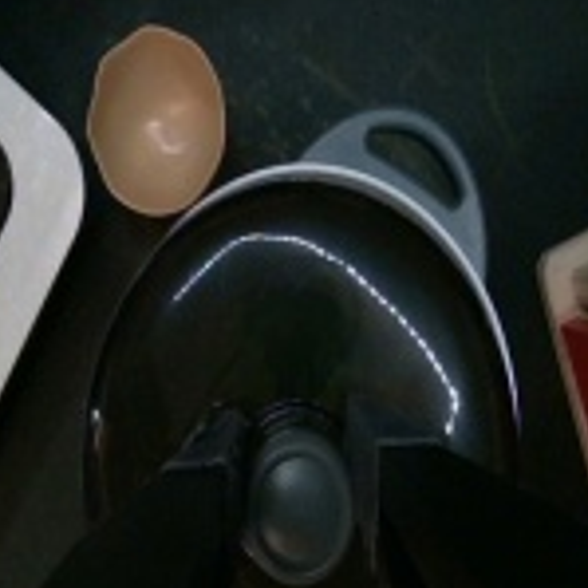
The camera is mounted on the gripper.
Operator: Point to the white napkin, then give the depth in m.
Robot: not in frame
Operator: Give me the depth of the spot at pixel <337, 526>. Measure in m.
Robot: 0.124 metres
